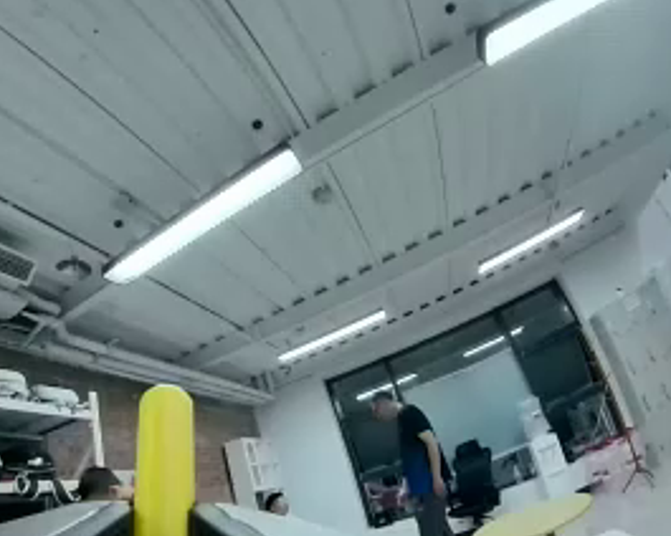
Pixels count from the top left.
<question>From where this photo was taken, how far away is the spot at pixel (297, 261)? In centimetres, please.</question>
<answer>344.9 cm</answer>
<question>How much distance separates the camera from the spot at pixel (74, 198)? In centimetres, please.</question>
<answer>185.5 cm</answer>
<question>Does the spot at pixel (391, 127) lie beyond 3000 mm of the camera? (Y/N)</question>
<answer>N</answer>
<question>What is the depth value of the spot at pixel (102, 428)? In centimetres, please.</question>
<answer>265.9 cm</answer>
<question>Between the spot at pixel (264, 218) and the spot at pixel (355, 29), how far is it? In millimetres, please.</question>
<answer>1380 mm</answer>
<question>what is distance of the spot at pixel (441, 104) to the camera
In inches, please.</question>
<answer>101.2 in</answer>
